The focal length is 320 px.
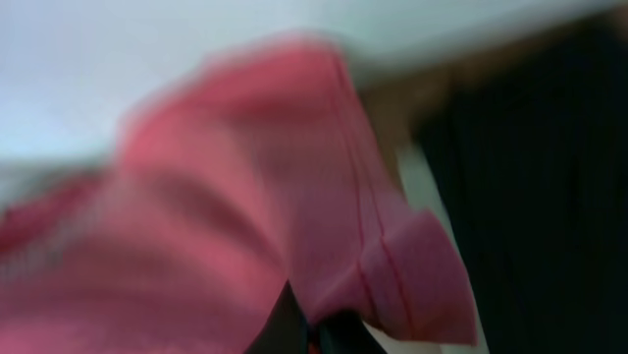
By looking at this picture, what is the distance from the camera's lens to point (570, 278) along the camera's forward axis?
35.2 cm

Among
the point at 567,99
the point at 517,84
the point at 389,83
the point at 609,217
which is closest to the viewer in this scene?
the point at 609,217

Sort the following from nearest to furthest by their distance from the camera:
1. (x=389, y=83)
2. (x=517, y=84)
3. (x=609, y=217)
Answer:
(x=609, y=217), (x=517, y=84), (x=389, y=83)

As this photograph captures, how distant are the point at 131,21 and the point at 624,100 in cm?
59.2

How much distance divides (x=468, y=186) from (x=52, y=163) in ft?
2.297

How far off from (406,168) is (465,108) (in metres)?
0.119

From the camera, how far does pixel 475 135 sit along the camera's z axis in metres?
0.435

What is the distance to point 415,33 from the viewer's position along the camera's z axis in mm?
429

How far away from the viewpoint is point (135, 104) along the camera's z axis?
46.9 cm

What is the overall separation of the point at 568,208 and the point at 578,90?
162 millimetres

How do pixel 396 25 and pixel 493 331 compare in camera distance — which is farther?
pixel 396 25

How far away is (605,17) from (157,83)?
62.5 centimetres

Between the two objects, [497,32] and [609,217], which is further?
[497,32]

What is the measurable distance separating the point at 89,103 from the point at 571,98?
0.659m

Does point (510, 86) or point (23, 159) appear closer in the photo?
point (510, 86)

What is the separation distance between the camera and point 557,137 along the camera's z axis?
0.403 meters

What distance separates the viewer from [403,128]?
1.598ft

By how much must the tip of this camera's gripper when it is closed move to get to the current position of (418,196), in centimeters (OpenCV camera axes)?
(15.0, -0.6, 35.0)

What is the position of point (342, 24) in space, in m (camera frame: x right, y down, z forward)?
(0.040, -0.188, 0.394)

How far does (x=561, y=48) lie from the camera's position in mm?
441

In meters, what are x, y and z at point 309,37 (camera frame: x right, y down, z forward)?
(-0.002, -0.177, 0.408)

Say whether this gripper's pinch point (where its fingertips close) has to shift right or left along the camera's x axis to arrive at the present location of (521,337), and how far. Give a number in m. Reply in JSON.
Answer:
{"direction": "right", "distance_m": 0.232}

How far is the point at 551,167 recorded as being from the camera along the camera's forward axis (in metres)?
0.393

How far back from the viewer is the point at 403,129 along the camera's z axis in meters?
0.487

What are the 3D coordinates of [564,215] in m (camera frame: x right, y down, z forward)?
(0.300, 0.047, 0.373)

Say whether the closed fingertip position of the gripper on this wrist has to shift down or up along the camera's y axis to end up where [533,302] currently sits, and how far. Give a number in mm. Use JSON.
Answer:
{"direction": "down", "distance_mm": 108}

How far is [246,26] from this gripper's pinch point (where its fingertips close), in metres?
0.358
